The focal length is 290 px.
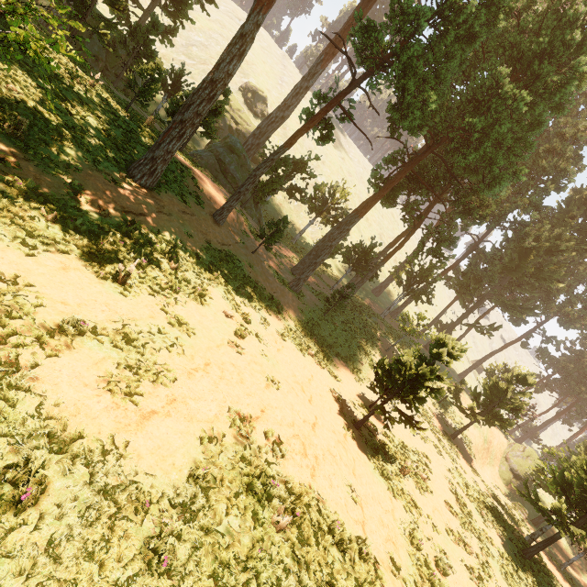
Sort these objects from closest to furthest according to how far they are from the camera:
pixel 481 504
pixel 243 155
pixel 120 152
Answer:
pixel 120 152, pixel 481 504, pixel 243 155

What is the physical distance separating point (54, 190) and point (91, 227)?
1.62 meters

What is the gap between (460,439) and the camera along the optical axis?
29391mm

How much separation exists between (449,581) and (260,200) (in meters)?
26.8

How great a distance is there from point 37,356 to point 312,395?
10.2 metres

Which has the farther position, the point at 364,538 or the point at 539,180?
the point at 539,180

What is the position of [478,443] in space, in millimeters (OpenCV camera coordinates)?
(20425, 16574, 32438)

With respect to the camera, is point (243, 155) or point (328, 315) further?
point (243, 155)

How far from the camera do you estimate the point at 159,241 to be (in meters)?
12.2

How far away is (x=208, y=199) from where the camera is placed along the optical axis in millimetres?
19578

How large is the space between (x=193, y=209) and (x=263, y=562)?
15843 mm

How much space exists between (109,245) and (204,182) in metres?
12.7

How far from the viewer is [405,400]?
12.9m

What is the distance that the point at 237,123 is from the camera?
37844 millimetres

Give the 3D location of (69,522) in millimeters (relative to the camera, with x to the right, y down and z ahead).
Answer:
(-2868, 2927, 3754)

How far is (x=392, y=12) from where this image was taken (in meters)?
14.4

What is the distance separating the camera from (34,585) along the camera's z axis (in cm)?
318

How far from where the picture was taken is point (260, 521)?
18.2 feet

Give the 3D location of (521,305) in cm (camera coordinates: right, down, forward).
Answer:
(2885, 157, 3716)

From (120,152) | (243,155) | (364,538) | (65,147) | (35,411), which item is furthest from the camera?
(243,155)

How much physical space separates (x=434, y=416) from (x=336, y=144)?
68.4 meters

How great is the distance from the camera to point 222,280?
47.8ft
